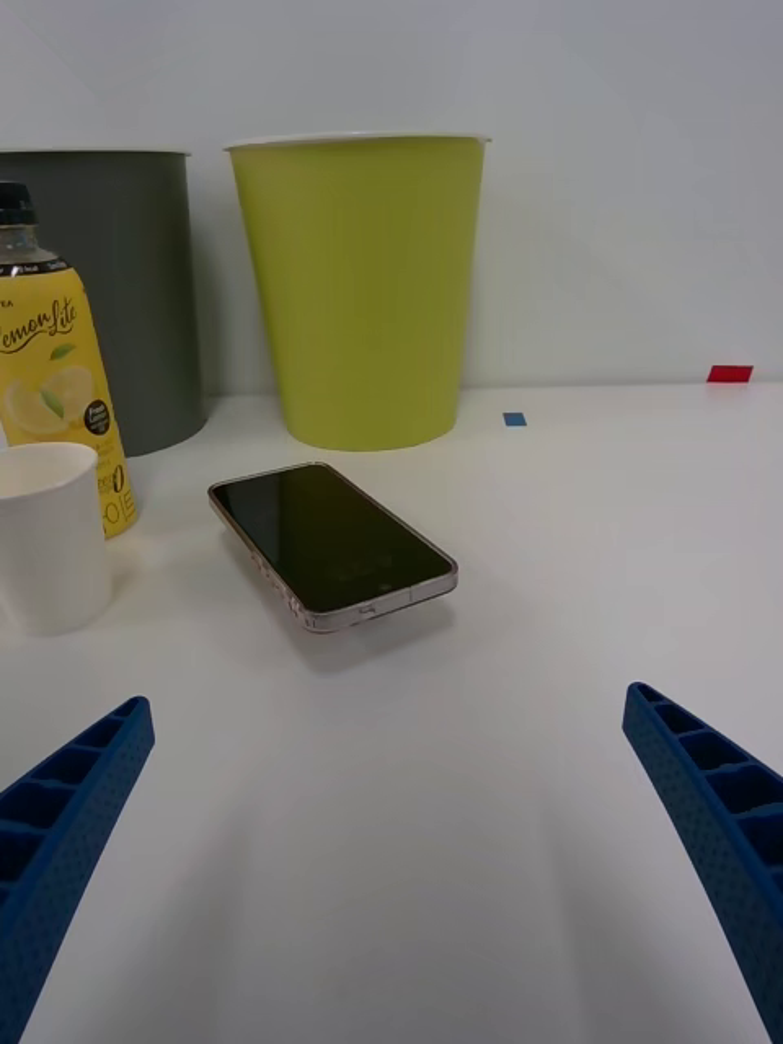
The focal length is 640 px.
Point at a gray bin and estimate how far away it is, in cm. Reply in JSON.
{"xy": [129, 234], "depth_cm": 47.1}
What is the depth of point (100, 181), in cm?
44.2
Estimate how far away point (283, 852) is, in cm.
21.7
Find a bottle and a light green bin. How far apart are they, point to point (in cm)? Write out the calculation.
Bottle: pixel (53, 371), depth ≈ 35.6 cm
Light green bin: pixel (362, 278), depth ≈ 46.4 cm
Difference in the image plane ≈ 19.3 cm
Depth difference = 46.4 − 35.6 = 10.8 cm
Straight-line distance = √(difference in the image plane² + depth difference²) = √(19.3² + 10.8²) = 22.1 cm
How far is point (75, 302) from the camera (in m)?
0.36
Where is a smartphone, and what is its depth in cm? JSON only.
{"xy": [330, 552], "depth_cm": 31.5}
